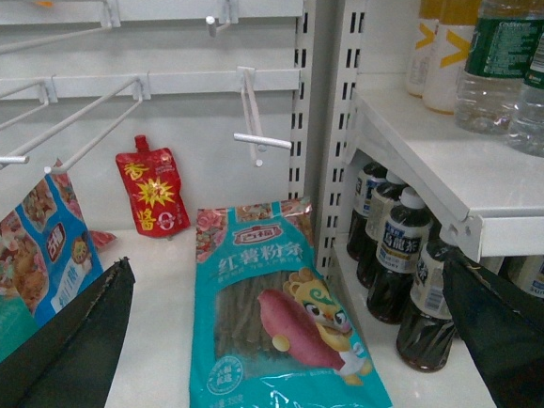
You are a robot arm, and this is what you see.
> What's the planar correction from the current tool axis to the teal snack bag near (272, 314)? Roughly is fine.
1 inch right and 11 inches down
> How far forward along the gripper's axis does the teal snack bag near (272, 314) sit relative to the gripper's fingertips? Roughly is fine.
about 9 inches
